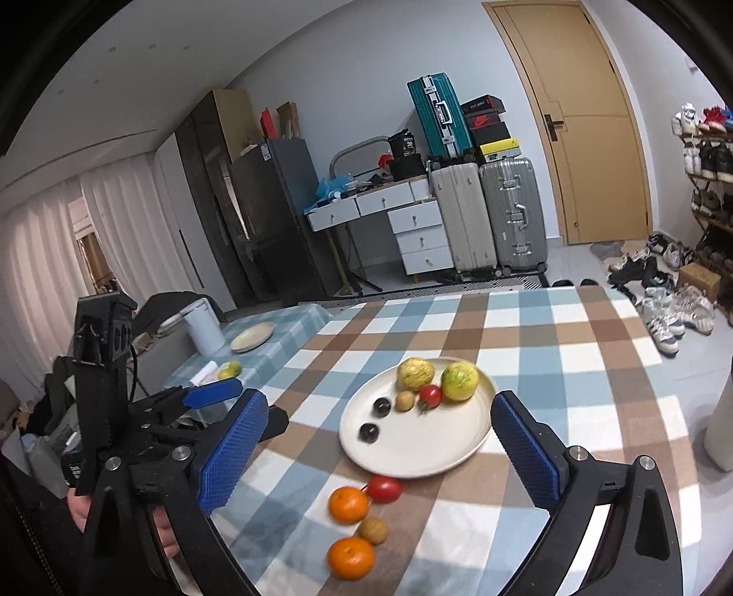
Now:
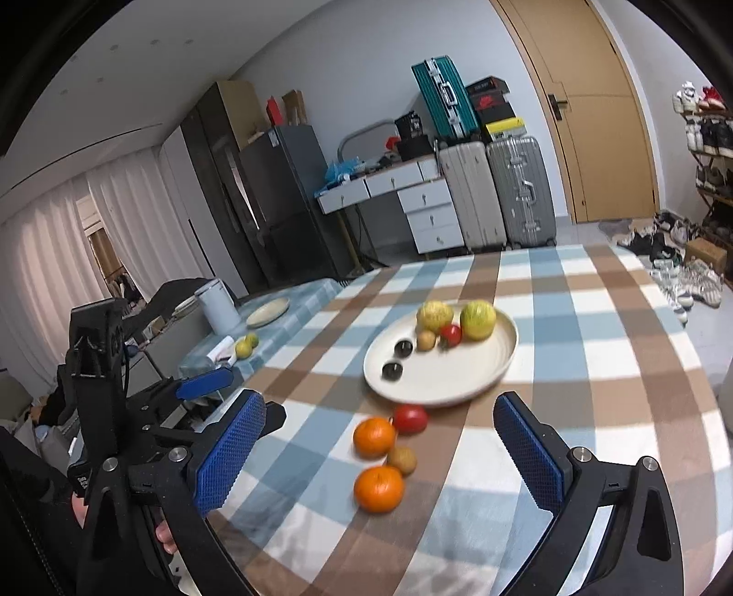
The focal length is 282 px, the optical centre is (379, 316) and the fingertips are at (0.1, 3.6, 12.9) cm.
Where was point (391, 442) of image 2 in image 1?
[363, 512]
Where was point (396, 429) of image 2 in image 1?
[370, 497]
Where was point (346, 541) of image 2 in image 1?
out of view
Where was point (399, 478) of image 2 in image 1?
[370, 549]
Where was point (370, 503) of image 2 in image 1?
[341, 572]
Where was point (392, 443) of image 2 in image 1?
[365, 513]
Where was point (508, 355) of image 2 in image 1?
[488, 423]
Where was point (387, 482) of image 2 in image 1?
[357, 555]
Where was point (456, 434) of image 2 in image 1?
[429, 505]
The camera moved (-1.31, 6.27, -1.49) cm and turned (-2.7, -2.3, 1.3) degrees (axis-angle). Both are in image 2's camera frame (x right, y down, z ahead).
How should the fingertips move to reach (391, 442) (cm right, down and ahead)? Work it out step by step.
Same point in image 1: (363, 512)
Lens distortion: too large to triangulate
Estimated depth ≈ 26.0 cm
Right of the camera ≈ 1.1 cm
Down from the camera ≈ 12.5 cm
Offset = (right, down, depth) − fingertips = (1.1, 12.5, 26.0) − (0.1, 3.6, 12.9) = (1.0, 8.9, 13.1) cm
If I closed now, would that point be between the fingertips? no
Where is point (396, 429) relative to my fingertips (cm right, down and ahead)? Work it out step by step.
Same point in image 1: (370, 497)
Lens distortion: too large to triangulate
Estimated depth ≈ 28.2 cm
Right of the camera ≈ 1.8 cm
Down from the camera ≈ 12.0 cm
Offset = (right, down, depth) − fingertips = (1.8, 12.0, 28.2) − (0.1, 3.6, 12.9) = (1.7, 8.4, 15.3) cm
If I closed now, would that point be between the fingertips? no
